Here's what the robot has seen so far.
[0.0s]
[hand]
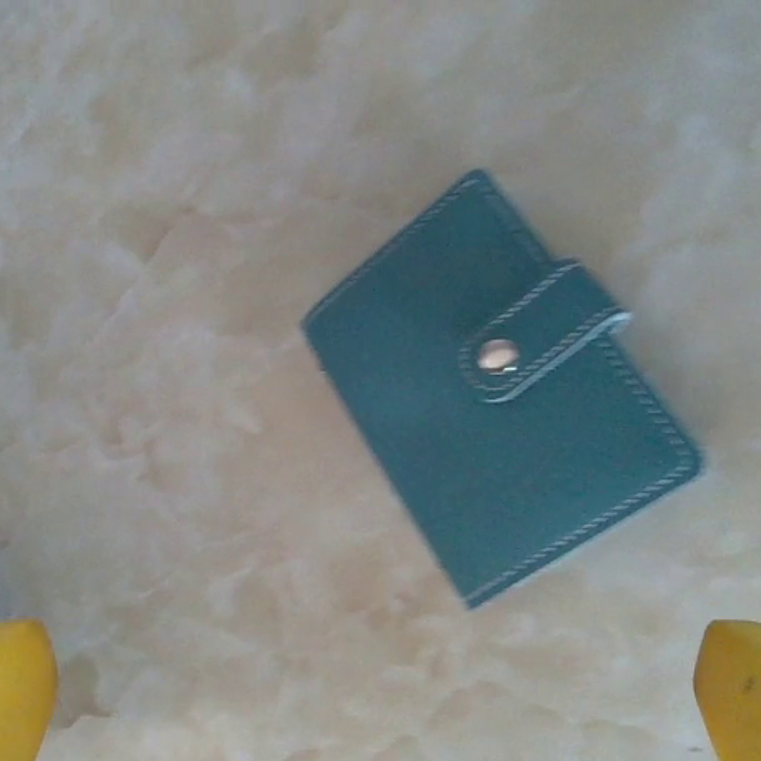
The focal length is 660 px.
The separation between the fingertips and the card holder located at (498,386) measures 9.7 cm.
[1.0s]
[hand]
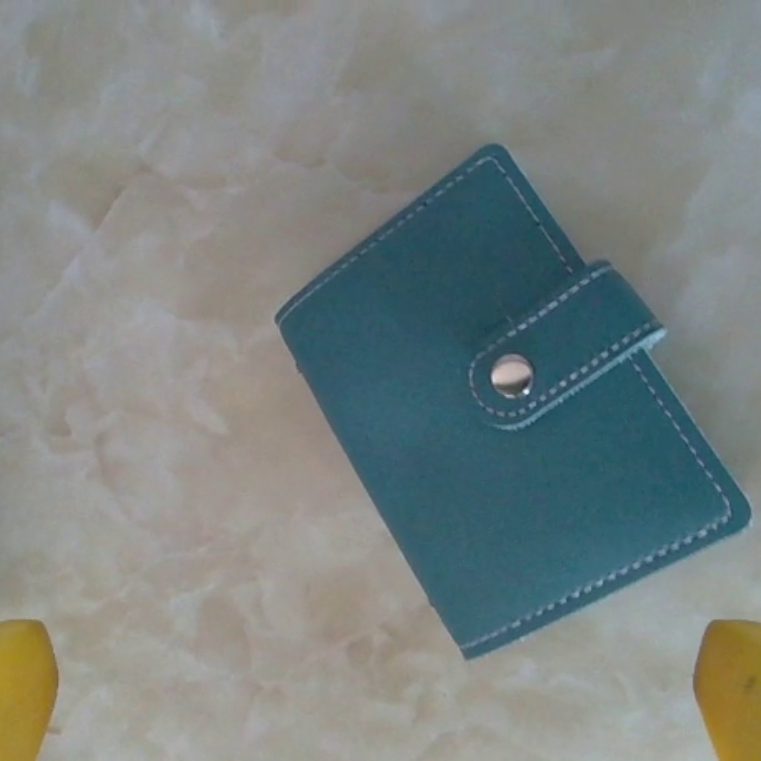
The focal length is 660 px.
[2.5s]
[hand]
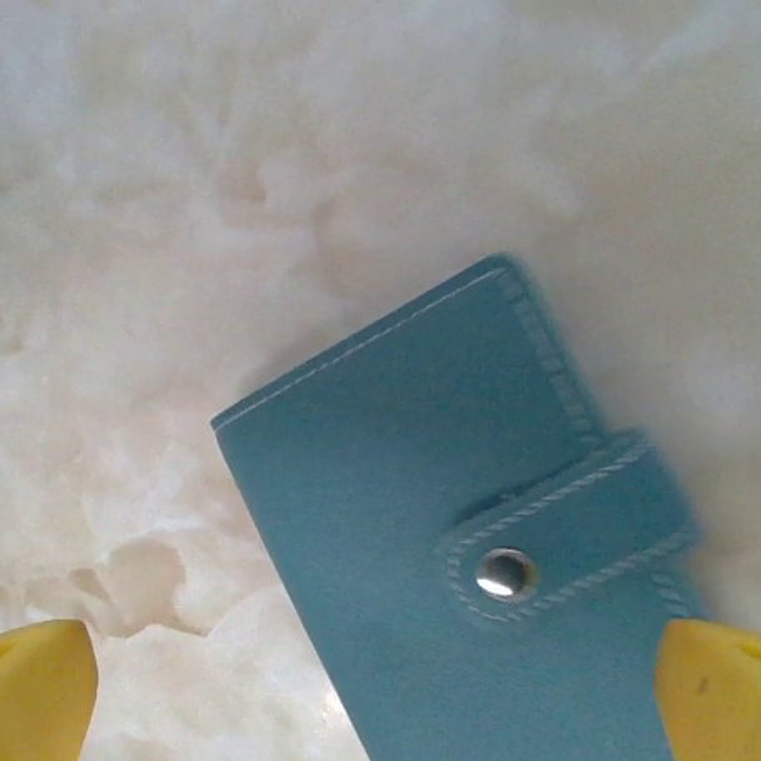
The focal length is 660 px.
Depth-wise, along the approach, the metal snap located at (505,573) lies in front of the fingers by 2.6 cm.
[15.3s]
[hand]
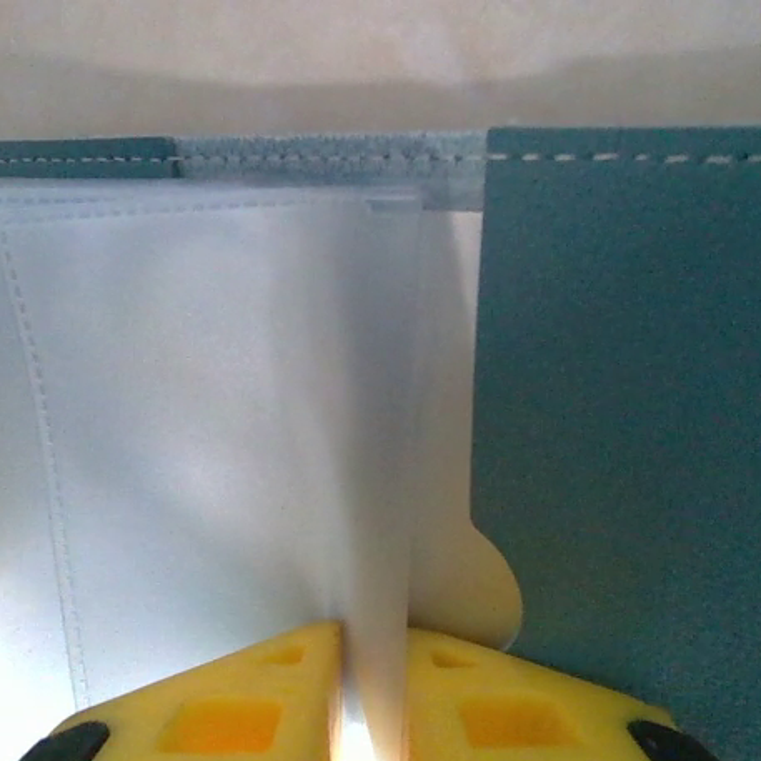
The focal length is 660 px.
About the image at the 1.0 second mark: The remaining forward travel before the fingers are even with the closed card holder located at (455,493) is 6.5 cm.
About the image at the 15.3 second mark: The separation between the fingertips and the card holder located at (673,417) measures 5.4 cm.
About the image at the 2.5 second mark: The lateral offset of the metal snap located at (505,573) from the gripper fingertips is 2.4 cm right.
